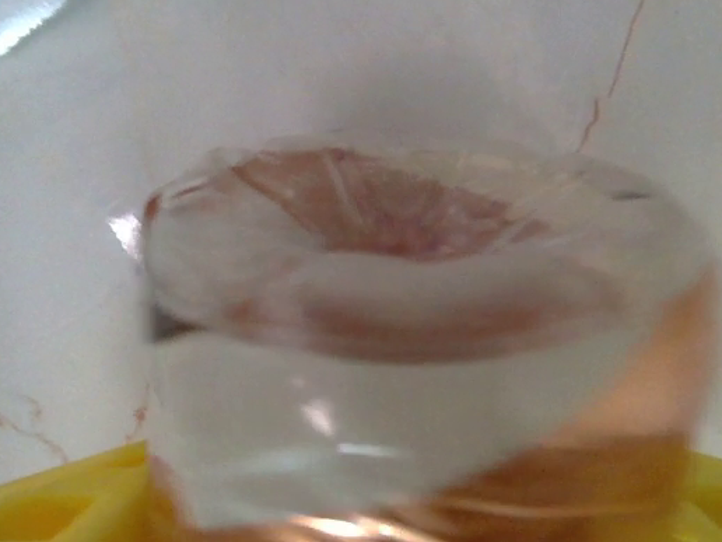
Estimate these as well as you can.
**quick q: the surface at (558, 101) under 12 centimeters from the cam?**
Yes

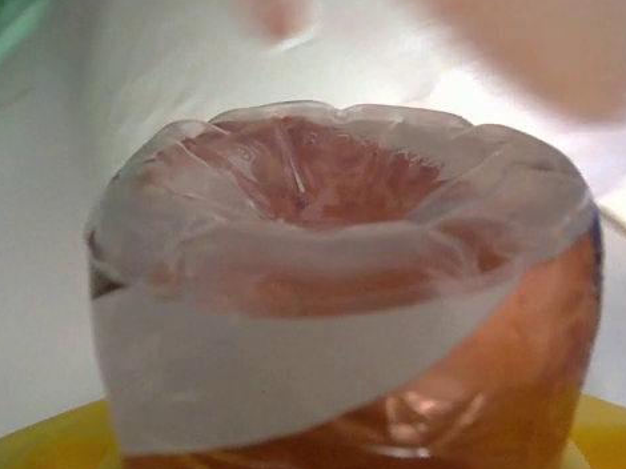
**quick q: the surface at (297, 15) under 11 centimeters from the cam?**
No

